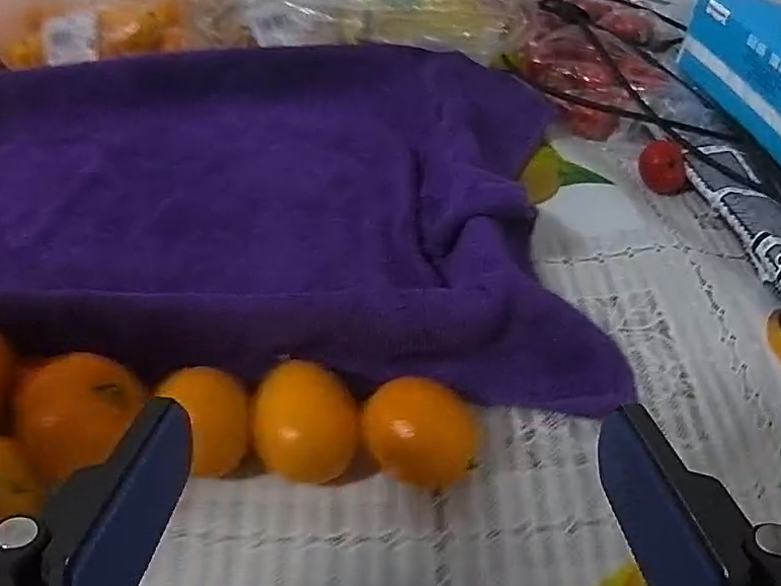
[INFO] the orange near column 306, row 416 width estimate: 32 millimetres
[INFO] closest to lens, the small red fruit near column 660, row 164 or the orange near column 306, row 416: the orange
